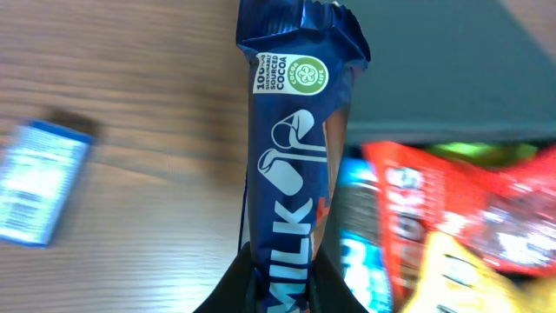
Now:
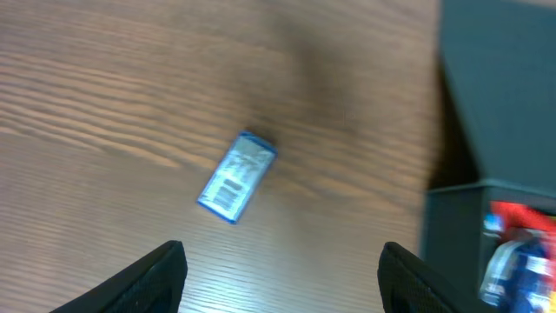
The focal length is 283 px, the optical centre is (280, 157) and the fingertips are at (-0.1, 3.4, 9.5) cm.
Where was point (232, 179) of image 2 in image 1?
[26, 189]
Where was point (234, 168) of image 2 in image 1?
[27, 173]
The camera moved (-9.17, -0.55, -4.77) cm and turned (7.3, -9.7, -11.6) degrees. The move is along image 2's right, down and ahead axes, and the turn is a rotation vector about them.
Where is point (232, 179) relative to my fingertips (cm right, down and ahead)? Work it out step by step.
Same point in image 1: (26, 189)
Lens distortion: small
Without the rotation = (26, 189) rotated by (-7.3, 9.7, 11.6) degrees = (95, 178)
Shift in x = 95 - 232 = -137 px
Pixels from centre = 95 - 280 = -185 px
Depth = (focal length * move right - pixels from centre * move ahead) / shift = (283 * (-9.17) - (-185) * (-4.77)) / (-137) = (-2595.11 - 882.45) / (-137) = -3477.56 / (-137) = 25.4 cm
Right of the camera = (x - centre x) * depth / focal length = (232 - 280) * 25.4 / 283 = -4.3 cm
Down from the camera = (y - centre y) * depth / focal length = (179 - 157) * 25.4 / 283 = 2.0 cm
From the fingertips = (right, down, depth) - fingertips = (-4.3, 2.0, 25.4) - (-0.1, 3.4, 9.5) = (-4.2, -1.4, 15.9) cm
Between the fingers? no
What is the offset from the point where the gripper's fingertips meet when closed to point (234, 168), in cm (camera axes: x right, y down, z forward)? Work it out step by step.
Same point in image 1: (27, 173)
Lens distortion: small
Without the rotation = (27, 173) rotated by (-7.3, 9.7, 11.6) degrees = (100, 164)
Shift in x = 100 - 234 = -134 px
Pixels from centre = 100 - 280 = -180 px
Depth = (focal length * move right - pixels from centre * move ahead) / shift = (283 * (-9.17) - (-180) * (-4.77)) / (-134) = (-2595.11 - 858.6) / (-134) = -3453.71 / (-134) = 25.8 cm
Right of the camera = (x - centre x) * depth / focal length = (234 - 280) * 25.8 / 283 = -4.2 cm
Down from the camera = (y - centre y) * depth / focal length = (168 - 157) * 25.8 / 283 = 1.0 cm
From the fingertips = (right, down, depth) - fingertips = (-4.2, 1.0, 25.8) - (-0.1, 3.4, 9.5) = (-4.1, -2.4, 16.3) cm
Between the fingers? no
